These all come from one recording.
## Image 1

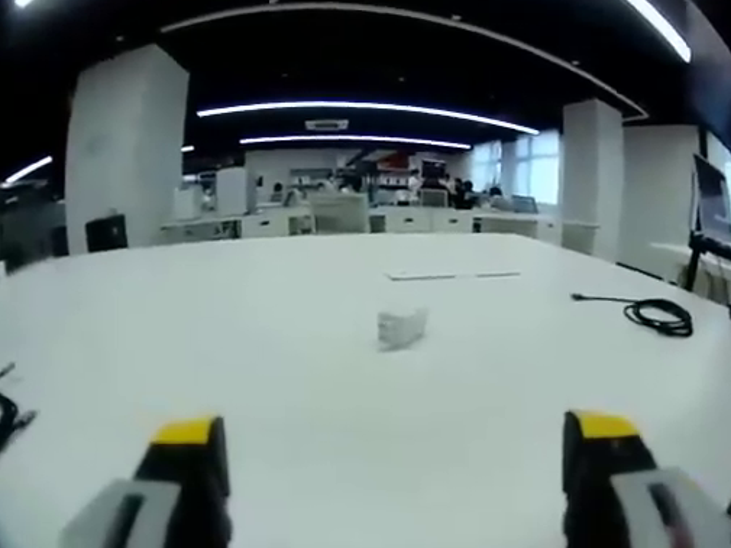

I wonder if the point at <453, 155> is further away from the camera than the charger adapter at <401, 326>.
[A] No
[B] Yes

B

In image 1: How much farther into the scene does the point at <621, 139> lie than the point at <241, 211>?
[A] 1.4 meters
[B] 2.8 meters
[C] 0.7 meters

C

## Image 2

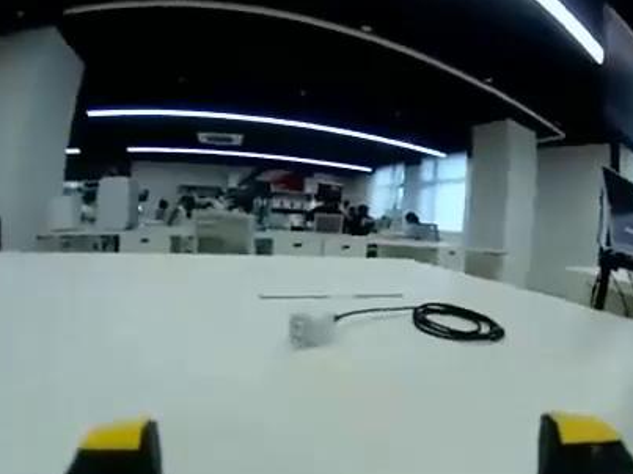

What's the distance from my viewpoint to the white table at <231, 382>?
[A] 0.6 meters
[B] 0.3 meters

B

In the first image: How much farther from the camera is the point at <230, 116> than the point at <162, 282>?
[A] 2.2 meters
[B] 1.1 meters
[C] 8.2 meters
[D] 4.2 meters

D

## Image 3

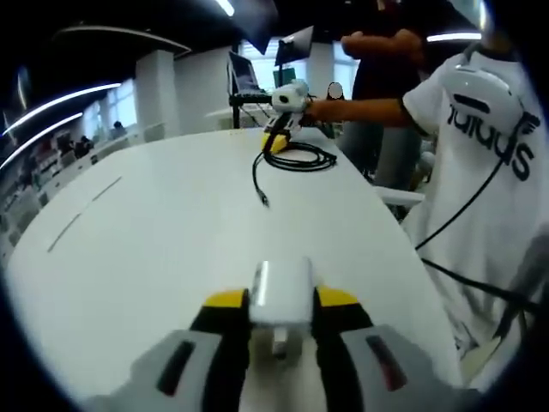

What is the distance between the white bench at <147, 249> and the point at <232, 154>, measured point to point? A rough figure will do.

0.3 meters.

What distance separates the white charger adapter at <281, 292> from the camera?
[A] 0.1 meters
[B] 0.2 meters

A

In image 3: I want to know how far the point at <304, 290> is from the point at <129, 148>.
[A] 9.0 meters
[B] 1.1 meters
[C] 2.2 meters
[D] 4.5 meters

B

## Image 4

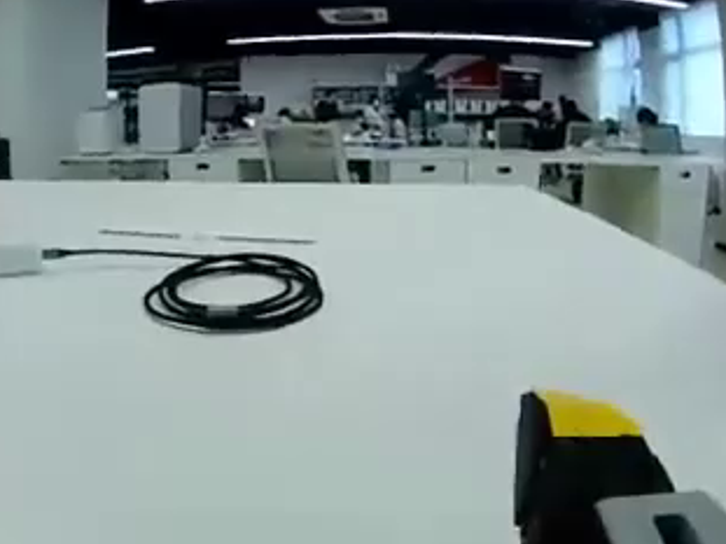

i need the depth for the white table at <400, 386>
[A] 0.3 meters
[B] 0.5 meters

A

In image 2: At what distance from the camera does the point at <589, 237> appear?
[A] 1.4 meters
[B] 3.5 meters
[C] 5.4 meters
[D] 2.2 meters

B

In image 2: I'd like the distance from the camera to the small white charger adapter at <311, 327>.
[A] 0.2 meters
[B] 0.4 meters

B

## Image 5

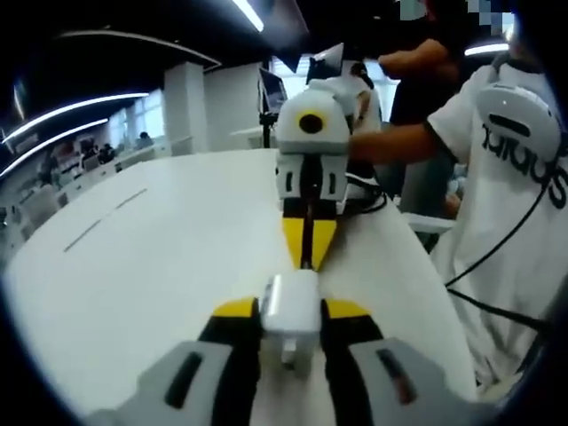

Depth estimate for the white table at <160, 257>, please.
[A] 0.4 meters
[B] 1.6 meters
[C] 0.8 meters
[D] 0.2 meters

D

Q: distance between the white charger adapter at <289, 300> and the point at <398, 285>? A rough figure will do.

0.1 meters.

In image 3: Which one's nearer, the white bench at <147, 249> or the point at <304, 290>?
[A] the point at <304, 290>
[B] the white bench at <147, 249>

A

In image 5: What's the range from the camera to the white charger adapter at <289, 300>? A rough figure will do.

0.1 meters.

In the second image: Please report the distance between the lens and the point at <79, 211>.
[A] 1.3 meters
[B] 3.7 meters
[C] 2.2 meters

C

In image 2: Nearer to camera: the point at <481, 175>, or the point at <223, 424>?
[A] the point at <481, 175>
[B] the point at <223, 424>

B

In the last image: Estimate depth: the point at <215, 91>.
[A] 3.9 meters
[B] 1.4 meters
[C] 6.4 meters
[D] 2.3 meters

A

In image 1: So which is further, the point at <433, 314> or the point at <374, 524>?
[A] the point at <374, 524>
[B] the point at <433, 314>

B

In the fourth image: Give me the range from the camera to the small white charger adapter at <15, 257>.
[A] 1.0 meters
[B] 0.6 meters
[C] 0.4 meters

C

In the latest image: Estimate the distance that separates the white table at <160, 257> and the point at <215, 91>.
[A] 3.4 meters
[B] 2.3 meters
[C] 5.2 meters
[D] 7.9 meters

C

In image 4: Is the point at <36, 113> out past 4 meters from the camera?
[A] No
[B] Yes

A

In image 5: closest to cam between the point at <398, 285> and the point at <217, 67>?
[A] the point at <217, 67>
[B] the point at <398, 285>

B

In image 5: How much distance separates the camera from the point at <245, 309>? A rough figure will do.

0.1 meters.

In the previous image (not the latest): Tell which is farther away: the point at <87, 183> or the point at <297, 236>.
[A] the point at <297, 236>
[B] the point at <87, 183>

B

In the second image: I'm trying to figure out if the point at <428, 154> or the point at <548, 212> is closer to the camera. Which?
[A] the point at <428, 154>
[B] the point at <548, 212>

B

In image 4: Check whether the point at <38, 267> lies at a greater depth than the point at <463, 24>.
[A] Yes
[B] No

B

